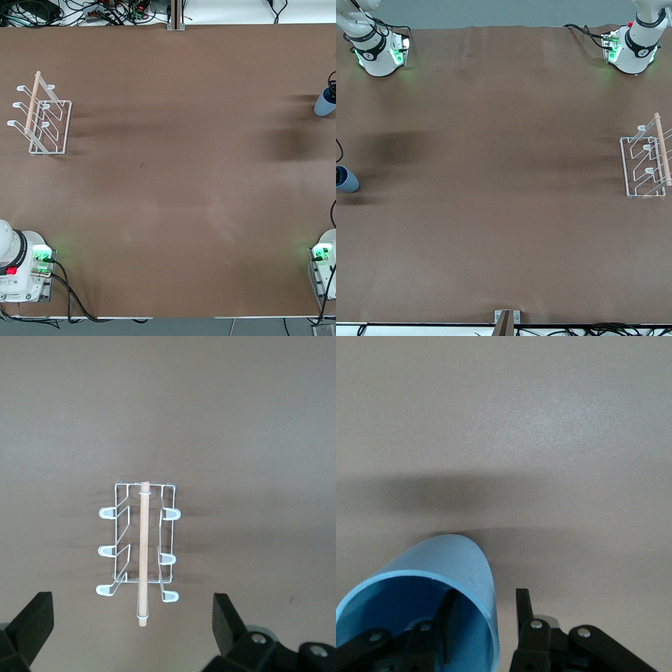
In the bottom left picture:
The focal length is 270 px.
How far am I from the rack at x=167, y=559, measured at the fingertips? Use centimeters. Roughly is fine. Digits only.
31
